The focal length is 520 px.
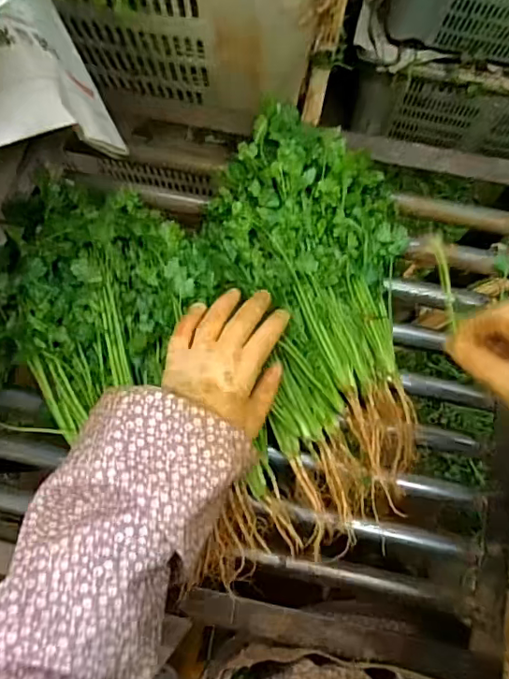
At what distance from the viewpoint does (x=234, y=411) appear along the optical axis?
1.245 ft

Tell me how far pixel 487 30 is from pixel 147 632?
3.798ft

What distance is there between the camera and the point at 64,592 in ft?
1.027

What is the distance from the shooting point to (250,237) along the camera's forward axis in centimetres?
47.7

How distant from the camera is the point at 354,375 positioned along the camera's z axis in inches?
19.01

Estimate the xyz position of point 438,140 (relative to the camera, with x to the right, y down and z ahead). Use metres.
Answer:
(0.463, -0.501, 1.314)

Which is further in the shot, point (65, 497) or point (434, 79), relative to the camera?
point (434, 79)

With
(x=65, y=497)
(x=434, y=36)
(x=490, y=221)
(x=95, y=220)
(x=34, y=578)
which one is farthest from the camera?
(x=434, y=36)

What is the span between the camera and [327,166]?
50.8 cm

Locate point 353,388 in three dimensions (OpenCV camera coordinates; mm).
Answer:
(90, 45, 477)

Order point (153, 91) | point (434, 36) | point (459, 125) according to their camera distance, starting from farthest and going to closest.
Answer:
point (459, 125)
point (434, 36)
point (153, 91)

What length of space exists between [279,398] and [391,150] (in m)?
0.284

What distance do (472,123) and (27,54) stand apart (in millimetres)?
1145

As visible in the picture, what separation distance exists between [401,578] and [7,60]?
0.511 meters

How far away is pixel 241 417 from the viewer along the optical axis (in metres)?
0.383

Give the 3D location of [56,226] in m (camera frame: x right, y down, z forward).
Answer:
(-0.173, -0.098, 0.455)

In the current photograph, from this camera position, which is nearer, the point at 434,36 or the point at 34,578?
the point at 34,578

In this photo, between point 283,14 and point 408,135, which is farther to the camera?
point 408,135

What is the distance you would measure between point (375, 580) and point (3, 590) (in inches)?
12.12

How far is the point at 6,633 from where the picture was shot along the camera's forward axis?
0.963ft

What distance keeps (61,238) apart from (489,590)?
1.590 feet

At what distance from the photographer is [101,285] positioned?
0.462 meters

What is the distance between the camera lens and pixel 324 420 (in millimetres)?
481
